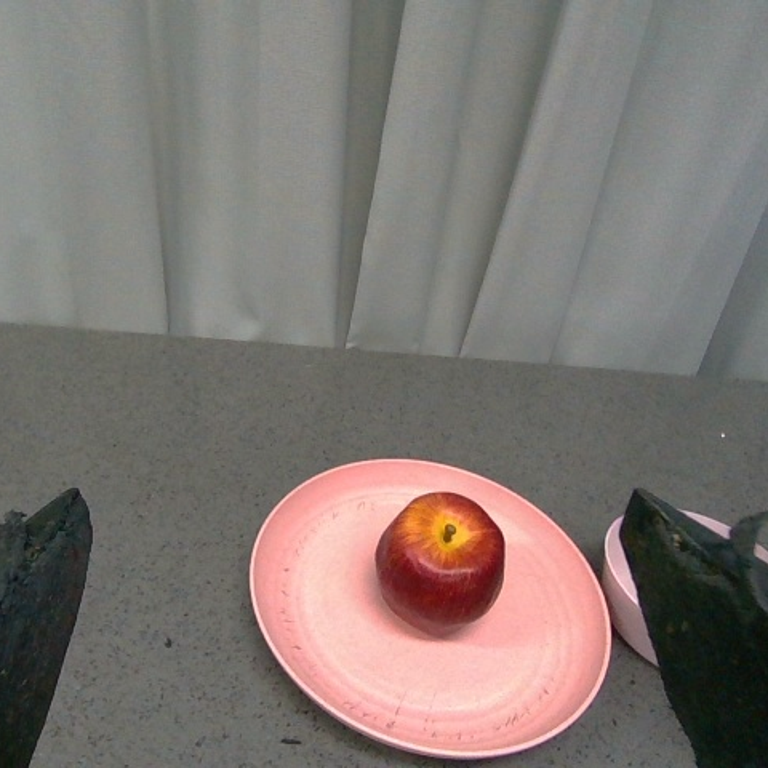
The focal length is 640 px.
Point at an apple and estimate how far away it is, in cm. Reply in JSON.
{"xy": [442, 548], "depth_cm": 37.5}
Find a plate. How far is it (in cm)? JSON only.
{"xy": [492, 688], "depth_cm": 37.7}
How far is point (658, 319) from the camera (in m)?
0.671
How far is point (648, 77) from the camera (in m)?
0.556
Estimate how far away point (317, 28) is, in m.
0.543
